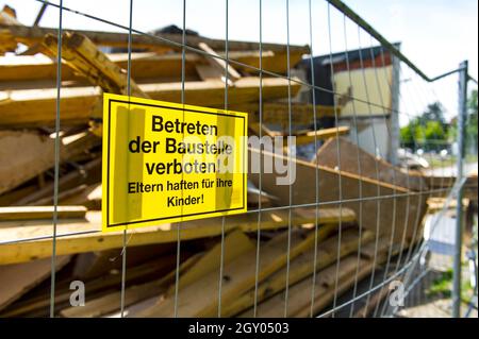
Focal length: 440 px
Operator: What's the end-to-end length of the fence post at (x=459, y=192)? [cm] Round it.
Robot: 180 centimetres
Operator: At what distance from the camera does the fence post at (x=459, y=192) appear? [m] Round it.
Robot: 3.16 metres
